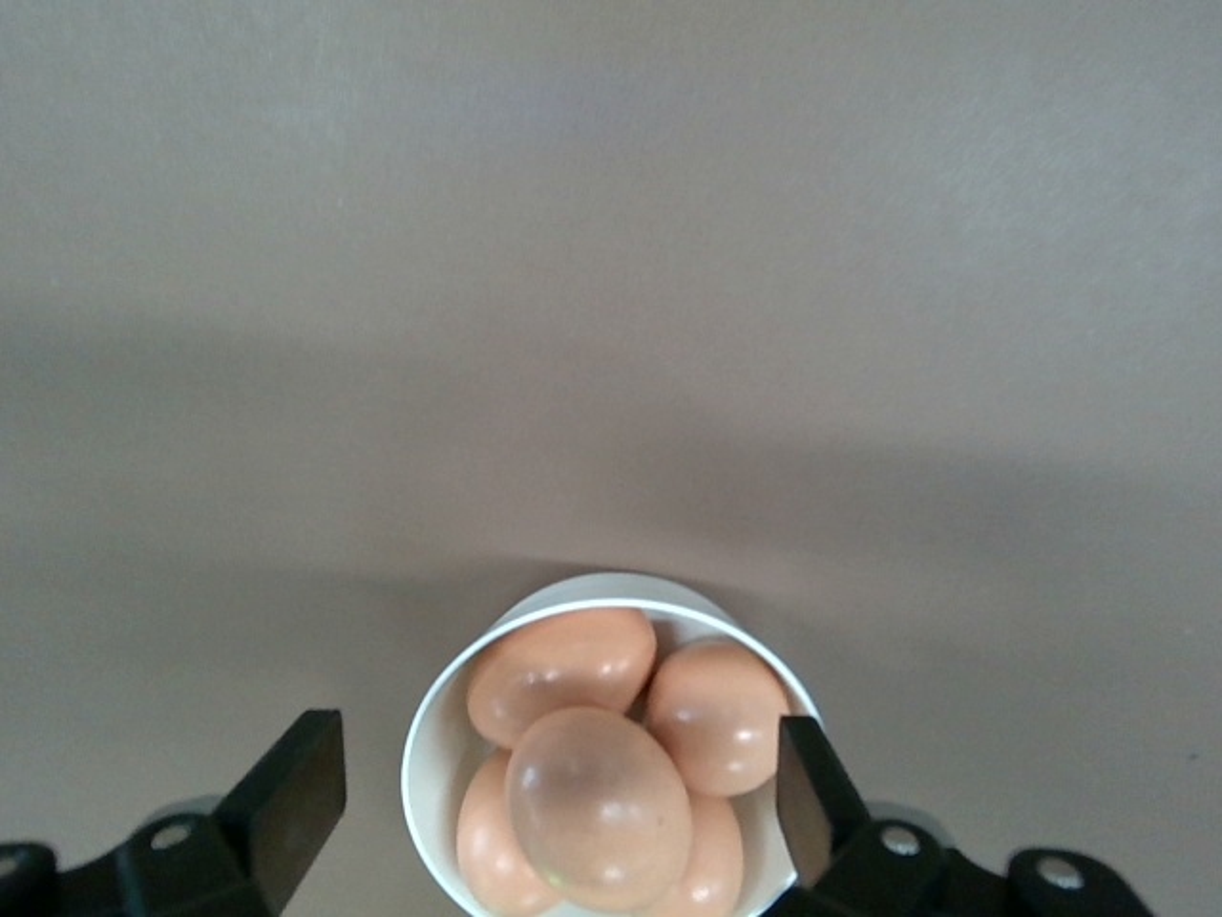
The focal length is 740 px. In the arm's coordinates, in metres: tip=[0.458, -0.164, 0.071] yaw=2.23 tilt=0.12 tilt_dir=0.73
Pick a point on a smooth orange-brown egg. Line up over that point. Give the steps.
Smooth orange-brown egg: pixel (587, 658)
Going straight down, the gripper lands at: (574, 637)
Offset right in the picture ≈ 0.003 m
Offset up in the picture ≈ -0.006 m
Picture right, in the arm's axes = (cos(yaw), sin(yaw)) = (cos(2.23), sin(2.23)) = (-0.612, 0.790)
Picture up, in the arm's axes = (-sin(yaw), cos(yaw)) = (-0.790, -0.612)
Move = offset right × picture right + offset up × picture up = 0.003 × (-0.612, 0.790) + (-0.006) × (-0.790, -0.612) = (0.003, 0.006) m
New position = tip + move = (0.458, -0.164) + (0.003, 0.006) = (0.461, -0.158) m
Length of the move = √(0.003² + 0.006²) = 0.007 m
Lined up before the move (within 0.02 m)? 0.007 < 0.02, so yes
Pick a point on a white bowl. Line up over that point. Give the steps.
White bowl: pixel (443, 753)
Going straight down, the gripper lands at: (574, 637)
Offset right in the picture ≈ -0.041 m
Offset up in the picture ≈ -0.042 m
Picture right, in the arm's axes = (cos(yaw), sin(yaw)) = (cos(2.23), sin(2.23)) = (-0.612, 0.790)
Picture up, in the arm's axes = (-sin(yaw), cos(yaw)) = (-0.790, -0.612)
Move = offset right × picture right + offset up × picture up = -0.041 × (-0.612, 0.790) + (-0.042) × (-0.790, -0.612) = (0.058, -0.007) m
New position = tip + move = (0.458, -0.164) + (0.058, -0.007) = (0.516, -0.171) m
Length of the move = √(0.058² + (-0.007)²) = 0.058 m
Lined up before the move (within 0.02 m)? 0.058 ≥ 0.02, so no
